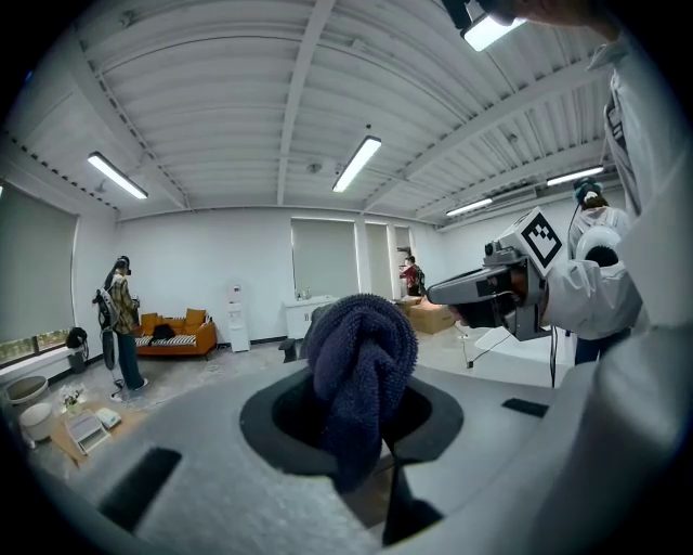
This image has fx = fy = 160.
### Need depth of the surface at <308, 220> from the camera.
338.4 centimeters.

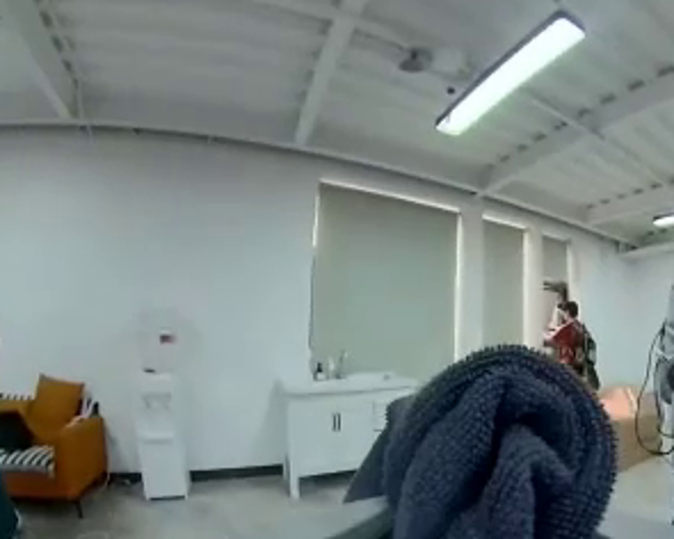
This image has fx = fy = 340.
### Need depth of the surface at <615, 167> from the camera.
259.0 centimeters.

